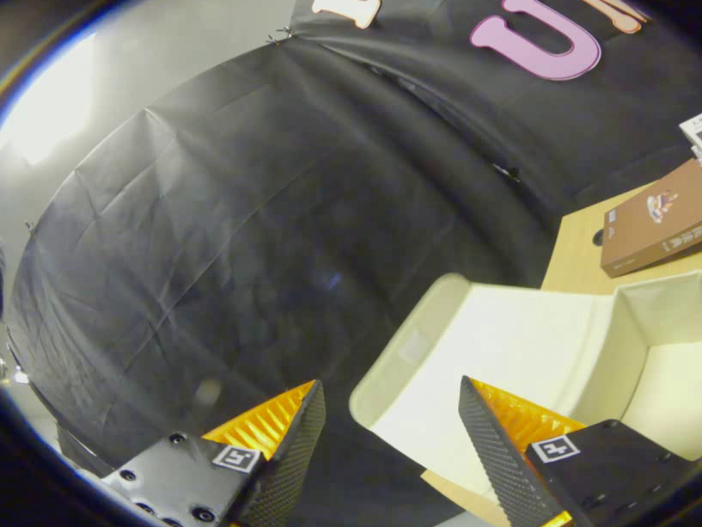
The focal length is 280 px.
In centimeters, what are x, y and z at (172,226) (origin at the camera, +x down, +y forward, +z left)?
(-10.3, 57.0, 43.0)

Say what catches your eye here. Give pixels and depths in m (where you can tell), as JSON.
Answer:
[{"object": "brown flat book", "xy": [660, 229]}, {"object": "wooden table", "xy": [575, 254], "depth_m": 0.510}, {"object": "booth wall", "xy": [247, 238], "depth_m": 0.596}]

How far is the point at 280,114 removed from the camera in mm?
666

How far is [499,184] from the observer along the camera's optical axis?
2.317 feet

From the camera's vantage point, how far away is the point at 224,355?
54.3cm

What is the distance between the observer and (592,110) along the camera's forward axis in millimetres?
410

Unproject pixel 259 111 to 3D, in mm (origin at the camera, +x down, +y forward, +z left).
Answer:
(-488, 657, 274)

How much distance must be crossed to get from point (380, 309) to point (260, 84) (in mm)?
839

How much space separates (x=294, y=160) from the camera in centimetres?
64.8

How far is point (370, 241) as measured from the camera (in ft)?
2.10

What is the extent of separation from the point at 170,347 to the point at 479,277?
79.4cm

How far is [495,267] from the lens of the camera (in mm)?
696

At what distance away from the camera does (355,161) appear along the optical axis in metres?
0.68

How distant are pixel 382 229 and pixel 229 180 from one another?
0.40 metres

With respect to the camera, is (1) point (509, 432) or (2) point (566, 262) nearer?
(1) point (509, 432)

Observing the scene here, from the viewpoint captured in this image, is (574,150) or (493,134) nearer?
(574,150)

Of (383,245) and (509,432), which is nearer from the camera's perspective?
(509,432)

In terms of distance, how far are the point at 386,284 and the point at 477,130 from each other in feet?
1.99
